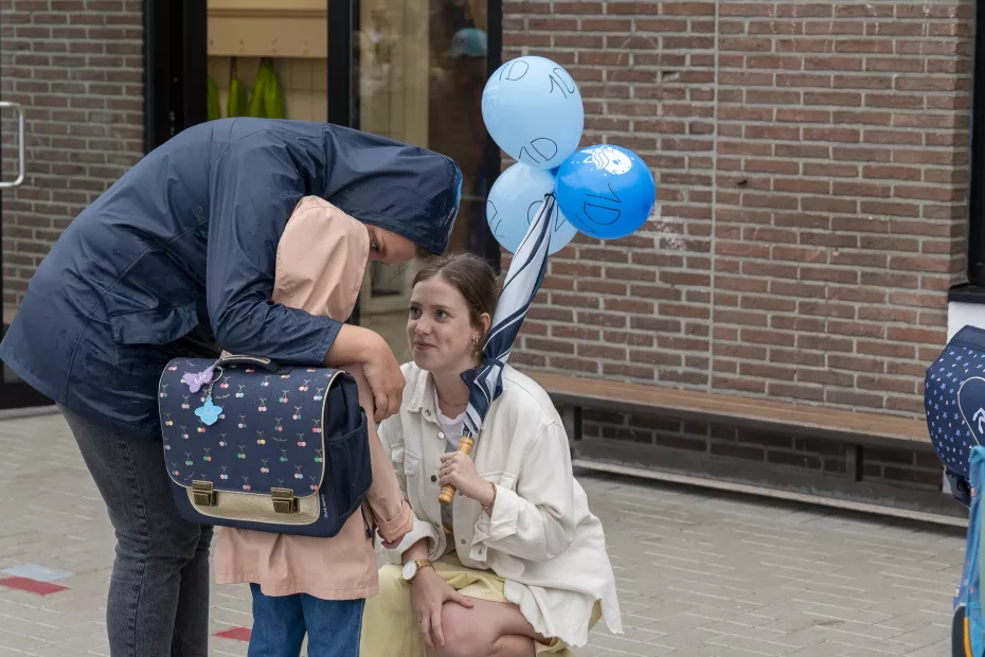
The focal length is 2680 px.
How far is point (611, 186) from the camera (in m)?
6.818
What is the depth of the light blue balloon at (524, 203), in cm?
727.1
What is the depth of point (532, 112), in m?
7.063
